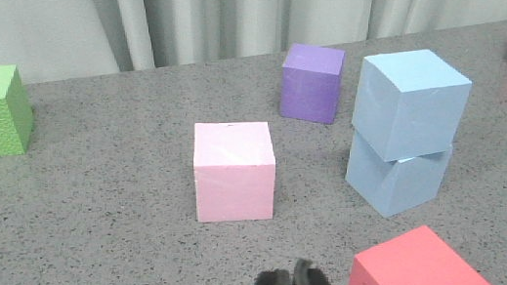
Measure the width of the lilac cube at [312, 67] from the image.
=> 6.1 cm, roughly.
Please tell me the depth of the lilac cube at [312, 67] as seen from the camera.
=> 49.3 cm or so.
